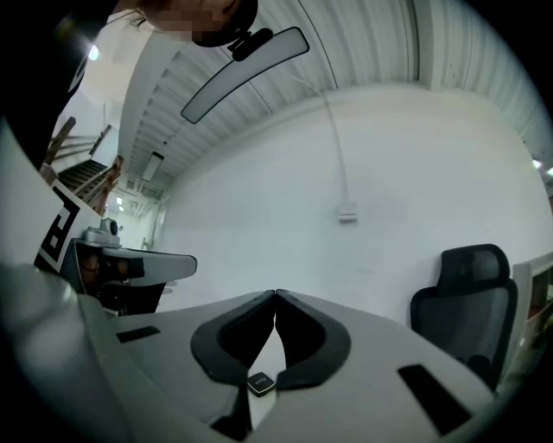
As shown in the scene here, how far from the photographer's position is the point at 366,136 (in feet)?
1.85

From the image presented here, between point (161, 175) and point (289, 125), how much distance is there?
3.15 metres

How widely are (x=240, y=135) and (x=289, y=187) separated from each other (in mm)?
988

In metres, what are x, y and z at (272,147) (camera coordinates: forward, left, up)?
(0.915, 0.028, 0.586)

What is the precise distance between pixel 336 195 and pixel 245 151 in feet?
3.00

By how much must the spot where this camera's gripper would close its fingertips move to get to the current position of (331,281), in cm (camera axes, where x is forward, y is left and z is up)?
(43.1, -25.7, -20.9)

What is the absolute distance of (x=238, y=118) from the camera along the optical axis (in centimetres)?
129.5

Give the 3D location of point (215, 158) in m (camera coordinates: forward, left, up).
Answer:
(1.402, 0.737, 0.791)

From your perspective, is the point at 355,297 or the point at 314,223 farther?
the point at 314,223

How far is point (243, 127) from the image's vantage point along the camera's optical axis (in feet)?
4.12

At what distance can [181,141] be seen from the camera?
156.2 cm

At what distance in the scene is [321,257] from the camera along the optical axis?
1.919ft

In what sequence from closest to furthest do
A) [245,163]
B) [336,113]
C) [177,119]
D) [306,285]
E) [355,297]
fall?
[355,297], [306,285], [336,113], [245,163], [177,119]

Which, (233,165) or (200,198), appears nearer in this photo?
(233,165)

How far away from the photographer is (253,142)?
106.3cm

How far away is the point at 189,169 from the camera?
1.90m

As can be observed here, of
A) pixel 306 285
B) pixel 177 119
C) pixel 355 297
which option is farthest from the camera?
pixel 177 119

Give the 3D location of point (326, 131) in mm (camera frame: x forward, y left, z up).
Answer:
(703, -319, 589)

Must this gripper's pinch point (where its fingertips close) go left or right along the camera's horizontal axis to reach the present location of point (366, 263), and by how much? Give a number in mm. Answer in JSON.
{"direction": "right", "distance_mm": 393}

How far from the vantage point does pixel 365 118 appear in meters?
0.58

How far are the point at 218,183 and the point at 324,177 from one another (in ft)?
3.33

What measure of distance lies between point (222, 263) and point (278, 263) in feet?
1.63

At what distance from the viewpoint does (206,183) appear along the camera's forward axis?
1.37 metres

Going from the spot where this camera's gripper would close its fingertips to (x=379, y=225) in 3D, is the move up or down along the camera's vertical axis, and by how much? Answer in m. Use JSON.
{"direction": "up", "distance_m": 0.047}

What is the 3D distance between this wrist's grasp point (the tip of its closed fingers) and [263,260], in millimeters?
669

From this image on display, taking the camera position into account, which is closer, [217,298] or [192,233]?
[217,298]

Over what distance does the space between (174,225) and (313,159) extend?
6.947 feet
